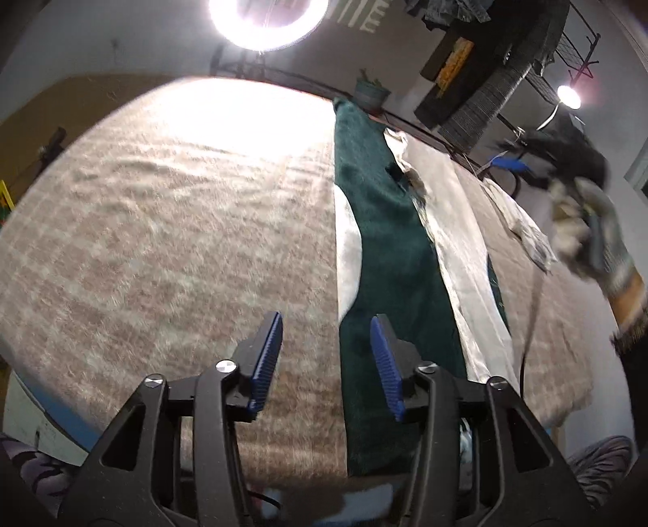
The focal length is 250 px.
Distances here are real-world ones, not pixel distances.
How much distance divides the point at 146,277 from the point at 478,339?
0.302 m

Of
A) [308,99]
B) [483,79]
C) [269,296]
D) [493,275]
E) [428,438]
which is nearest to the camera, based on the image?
[428,438]

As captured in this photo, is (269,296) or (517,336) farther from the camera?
(517,336)

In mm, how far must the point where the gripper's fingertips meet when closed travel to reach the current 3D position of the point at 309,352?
43

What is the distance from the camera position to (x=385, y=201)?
28.6 cm

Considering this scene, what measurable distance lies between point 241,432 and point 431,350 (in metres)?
0.160

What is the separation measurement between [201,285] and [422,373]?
149mm

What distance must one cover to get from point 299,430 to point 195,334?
89 mm

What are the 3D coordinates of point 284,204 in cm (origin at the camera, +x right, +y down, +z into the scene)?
(-3.8, -5.1, 23.8)

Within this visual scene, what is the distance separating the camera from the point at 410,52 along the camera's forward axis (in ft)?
3.042

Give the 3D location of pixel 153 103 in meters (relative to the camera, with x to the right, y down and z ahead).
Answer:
(-0.296, -0.267, 0.296)

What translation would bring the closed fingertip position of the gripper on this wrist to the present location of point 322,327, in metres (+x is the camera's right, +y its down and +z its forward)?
(-0.001, 0.016, 0.044)

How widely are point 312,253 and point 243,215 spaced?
0.070m

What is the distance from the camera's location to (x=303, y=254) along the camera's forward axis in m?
0.209

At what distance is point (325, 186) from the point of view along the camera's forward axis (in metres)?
0.277

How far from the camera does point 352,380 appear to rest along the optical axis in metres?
0.151

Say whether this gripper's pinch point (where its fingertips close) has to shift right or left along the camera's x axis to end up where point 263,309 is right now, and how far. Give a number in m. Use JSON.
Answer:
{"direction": "left", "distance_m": 0.042}

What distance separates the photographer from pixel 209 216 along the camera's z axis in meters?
0.198

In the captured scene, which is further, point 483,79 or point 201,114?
point 483,79

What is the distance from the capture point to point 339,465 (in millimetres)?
115

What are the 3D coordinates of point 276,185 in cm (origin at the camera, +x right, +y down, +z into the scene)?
(-4.9, -7.6, 25.2)

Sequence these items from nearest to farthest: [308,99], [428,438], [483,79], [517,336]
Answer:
[428,438] → [517,336] → [308,99] → [483,79]

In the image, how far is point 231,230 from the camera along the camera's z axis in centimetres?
19.8

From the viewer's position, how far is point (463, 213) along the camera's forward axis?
1.201 ft

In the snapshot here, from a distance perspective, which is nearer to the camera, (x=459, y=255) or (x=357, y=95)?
(x=459, y=255)

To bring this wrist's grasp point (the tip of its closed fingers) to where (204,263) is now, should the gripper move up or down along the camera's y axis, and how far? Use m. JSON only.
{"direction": "up", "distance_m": 0.030}

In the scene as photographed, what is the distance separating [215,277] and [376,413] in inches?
5.77
